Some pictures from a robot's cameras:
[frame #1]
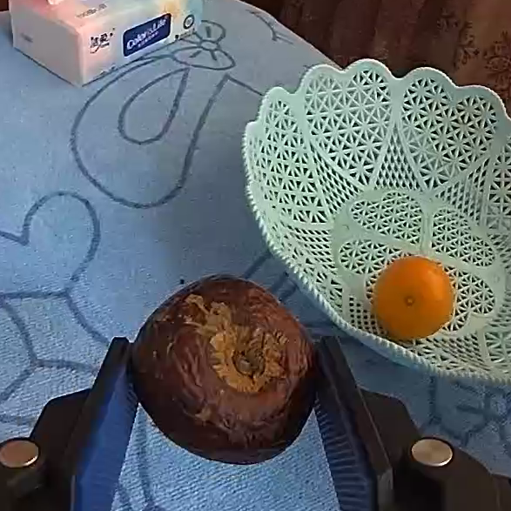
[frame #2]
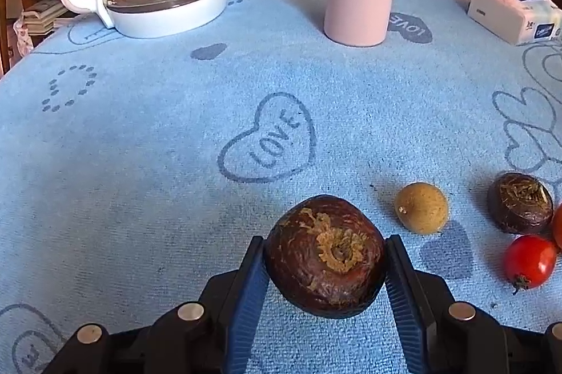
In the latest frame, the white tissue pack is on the right.
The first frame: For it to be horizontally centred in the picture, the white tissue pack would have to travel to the right.
